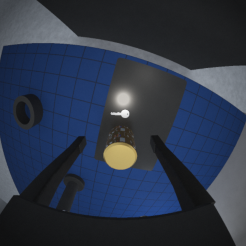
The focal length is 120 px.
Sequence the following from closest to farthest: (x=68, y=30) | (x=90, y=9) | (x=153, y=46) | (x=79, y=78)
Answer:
1. (x=79, y=78)
2. (x=90, y=9)
3. (x=153, y=46)
4. (x=68, y=30)

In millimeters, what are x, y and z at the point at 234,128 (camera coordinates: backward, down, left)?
(-345, 23, -467)

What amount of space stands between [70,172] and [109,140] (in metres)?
0.270

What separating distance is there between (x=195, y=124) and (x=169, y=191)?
31.7 centimetres

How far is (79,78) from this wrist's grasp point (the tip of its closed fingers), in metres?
0.238

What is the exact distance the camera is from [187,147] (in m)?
0.369

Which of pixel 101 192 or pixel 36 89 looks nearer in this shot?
pixel 36 89

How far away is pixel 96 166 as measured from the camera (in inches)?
15.47

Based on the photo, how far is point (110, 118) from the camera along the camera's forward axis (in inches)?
13.27

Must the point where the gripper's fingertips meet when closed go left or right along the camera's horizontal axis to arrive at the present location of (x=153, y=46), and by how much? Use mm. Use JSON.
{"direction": "right", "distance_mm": 241}

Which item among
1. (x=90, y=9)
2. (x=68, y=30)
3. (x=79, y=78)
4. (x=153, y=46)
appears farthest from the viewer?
(x=68, y=30)

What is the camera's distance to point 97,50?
0.907 ft

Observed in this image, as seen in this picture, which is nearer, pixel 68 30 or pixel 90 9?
pixel 90 9

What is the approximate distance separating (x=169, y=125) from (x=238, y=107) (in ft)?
5.255

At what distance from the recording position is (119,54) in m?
0.281

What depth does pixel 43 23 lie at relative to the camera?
78.2 cm

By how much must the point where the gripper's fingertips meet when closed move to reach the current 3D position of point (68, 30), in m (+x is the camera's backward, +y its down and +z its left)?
(-0.692, -0.934, 0.541)

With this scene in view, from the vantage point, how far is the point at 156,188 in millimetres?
431

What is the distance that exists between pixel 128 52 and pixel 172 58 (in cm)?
38.8

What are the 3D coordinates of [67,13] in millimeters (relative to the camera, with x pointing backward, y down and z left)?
(-432, -642, 330)

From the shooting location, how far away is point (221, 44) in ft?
1.101

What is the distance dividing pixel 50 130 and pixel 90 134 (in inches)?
5.78

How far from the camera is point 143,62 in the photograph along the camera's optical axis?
28.7 cm

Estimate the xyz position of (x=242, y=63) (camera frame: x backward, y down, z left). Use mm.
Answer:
(-352, -324, -643)

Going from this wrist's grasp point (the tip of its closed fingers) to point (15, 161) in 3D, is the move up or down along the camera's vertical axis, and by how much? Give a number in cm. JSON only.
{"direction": "down", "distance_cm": 17.2}

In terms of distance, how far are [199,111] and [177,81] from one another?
0.411ft

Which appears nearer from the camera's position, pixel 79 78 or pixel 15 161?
pixel 79 78
